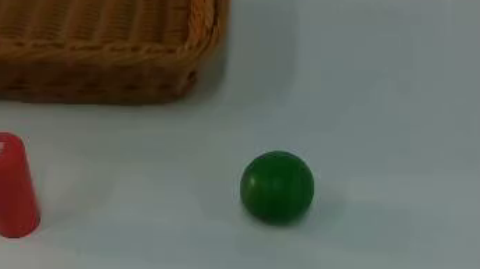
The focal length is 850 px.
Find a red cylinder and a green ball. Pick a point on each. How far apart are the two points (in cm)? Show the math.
Red cylinder: at (7, 184), depth ≈ 47.7 cm
Green ball: at (275, 187), depth ≈ 49.2 cm
Gap in the image plane ≈ 15.1 cm
Depth gap = 49.2 - 47.7 = 1.5 cm
Total distance = √(gap in the image plane² + depth gap²) = √(15.1² + 1.5²) = 15.2 cm
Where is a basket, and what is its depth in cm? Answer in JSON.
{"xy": [7, 73], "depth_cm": 56.1}
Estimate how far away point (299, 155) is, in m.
0.556
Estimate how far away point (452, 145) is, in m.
0.562
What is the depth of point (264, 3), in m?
0.666
